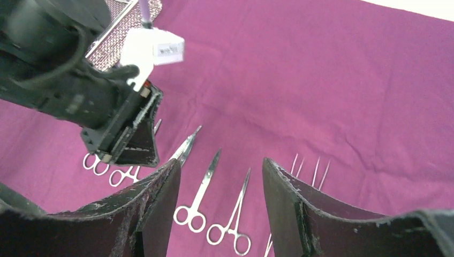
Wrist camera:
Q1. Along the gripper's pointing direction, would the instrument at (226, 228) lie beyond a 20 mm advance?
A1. Yes

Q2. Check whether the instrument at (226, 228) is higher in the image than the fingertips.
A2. No

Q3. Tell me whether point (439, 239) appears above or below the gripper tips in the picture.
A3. Below

